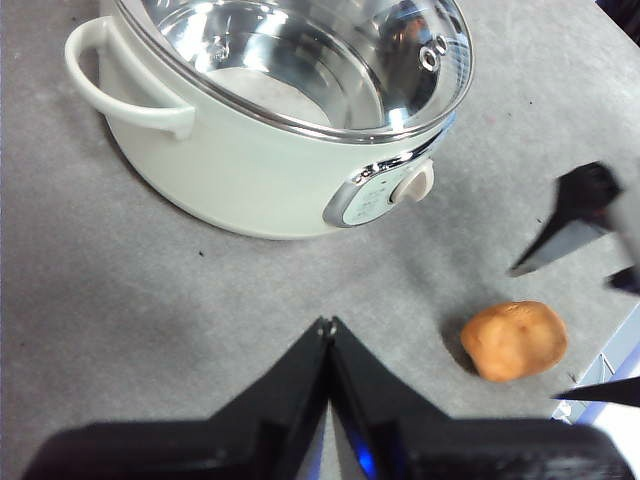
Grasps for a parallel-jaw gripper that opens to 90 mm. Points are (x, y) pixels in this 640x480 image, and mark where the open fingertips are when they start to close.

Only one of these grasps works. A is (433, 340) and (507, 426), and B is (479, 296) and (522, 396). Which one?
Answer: B

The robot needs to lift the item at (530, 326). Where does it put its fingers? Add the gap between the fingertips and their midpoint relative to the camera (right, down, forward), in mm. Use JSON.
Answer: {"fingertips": [[487, 298], [524, 392]], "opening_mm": 78, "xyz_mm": [143, 83, 369]}

